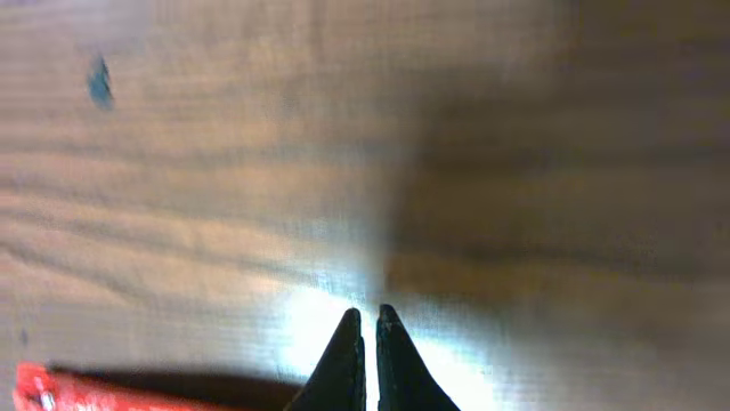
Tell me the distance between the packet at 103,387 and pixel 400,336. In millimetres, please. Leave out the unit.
137

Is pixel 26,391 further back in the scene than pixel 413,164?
yes

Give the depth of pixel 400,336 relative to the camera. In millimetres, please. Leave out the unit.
75

